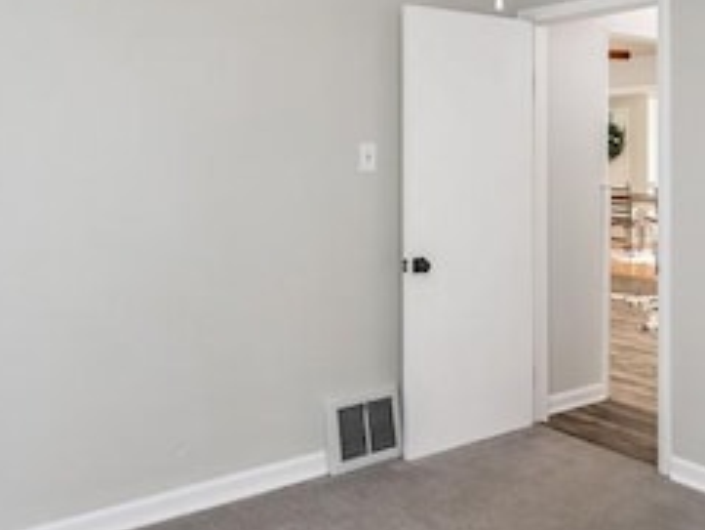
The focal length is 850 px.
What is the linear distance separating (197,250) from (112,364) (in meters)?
0.52

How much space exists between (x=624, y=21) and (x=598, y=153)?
74.3 inches

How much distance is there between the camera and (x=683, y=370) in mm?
3620

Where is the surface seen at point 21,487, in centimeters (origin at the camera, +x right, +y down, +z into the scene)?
(-113, 76, 323)

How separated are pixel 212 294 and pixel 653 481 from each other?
2.05 metres

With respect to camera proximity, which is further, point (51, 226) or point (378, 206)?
point (378, 206)

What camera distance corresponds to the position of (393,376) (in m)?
4.06

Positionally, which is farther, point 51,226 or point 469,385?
point 469,385

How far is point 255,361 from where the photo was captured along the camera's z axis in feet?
12.1

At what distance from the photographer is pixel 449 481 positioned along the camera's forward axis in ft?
12.3

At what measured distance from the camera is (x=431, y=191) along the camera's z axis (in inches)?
154

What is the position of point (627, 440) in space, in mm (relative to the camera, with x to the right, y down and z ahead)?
(1373, 856, 4182)

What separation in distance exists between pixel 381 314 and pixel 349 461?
2.15 ft

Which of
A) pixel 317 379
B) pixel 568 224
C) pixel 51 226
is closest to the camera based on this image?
pixel 51 226

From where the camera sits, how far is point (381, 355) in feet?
13.2

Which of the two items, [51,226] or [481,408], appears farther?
[481,408]

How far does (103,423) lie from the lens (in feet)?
11.0

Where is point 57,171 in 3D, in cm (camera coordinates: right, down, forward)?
(-104, -35, 315)

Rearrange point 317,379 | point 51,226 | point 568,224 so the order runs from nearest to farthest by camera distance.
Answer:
point 51,226 → point 317,379 → point 568,224

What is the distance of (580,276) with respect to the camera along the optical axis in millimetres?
4650

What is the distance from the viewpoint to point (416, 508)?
11.5 feet

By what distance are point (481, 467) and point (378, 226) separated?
1.18 m

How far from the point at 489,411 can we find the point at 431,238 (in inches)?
37.0
